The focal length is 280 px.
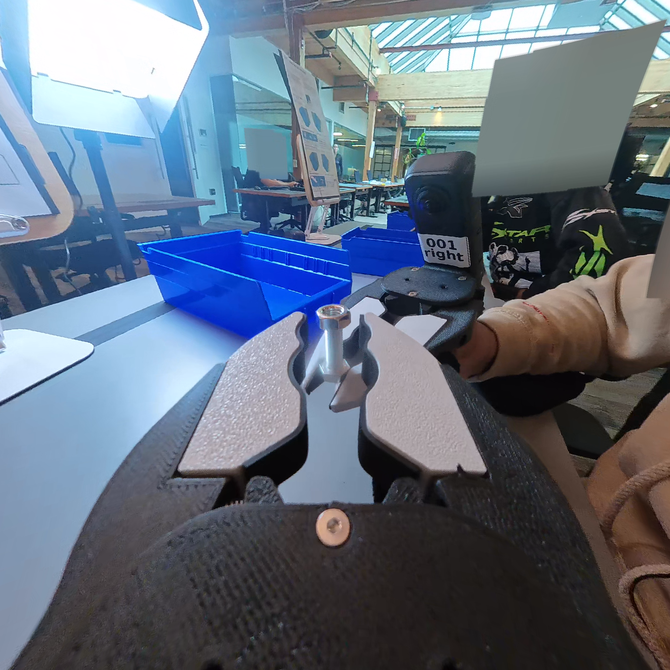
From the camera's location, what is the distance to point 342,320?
0.475 feet

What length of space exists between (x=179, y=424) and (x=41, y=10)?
1.855 feet

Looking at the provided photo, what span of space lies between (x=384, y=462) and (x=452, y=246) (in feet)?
0.612

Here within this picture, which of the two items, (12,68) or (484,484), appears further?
(12,68)

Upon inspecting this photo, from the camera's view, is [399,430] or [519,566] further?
[399,430]

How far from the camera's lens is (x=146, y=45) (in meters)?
0.456

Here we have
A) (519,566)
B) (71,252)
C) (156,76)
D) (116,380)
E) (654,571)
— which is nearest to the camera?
(519,566)

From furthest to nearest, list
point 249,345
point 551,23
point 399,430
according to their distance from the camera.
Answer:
1. point 551,23
2. point 249,345
3. point 399,430

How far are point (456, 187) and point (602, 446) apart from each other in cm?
41.6

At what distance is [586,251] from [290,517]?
3.092ft

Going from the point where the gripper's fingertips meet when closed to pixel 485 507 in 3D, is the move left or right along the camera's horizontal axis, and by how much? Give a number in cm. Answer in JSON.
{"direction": "right", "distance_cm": 3.1}

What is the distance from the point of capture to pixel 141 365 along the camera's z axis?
0.349 metres

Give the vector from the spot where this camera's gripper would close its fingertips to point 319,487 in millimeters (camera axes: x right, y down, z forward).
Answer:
(-12, 130, 79)

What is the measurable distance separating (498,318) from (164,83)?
675 mm

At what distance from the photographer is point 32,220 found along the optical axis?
30.8 centimetres

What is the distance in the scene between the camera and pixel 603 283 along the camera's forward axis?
12.26 inches

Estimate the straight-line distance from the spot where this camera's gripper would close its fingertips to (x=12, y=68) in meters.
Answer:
0.613

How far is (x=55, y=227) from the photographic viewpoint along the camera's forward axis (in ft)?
1.078

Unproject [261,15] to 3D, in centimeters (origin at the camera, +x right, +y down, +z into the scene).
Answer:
(-108.8, -476.0, 418.4)

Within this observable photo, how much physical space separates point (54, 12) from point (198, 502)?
611 millimetres

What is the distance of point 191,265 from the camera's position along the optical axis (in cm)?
39.8

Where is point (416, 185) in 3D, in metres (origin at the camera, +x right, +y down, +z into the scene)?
(0.055, -0.099, 0.187)

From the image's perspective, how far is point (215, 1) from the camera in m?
4.093

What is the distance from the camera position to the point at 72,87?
473mm

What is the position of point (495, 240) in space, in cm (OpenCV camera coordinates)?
(57.8, -34.0, 101.1)

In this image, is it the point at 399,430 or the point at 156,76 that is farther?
the point at 156,76

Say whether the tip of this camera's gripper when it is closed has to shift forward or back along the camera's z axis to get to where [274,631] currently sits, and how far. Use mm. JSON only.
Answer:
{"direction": "back", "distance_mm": 105}
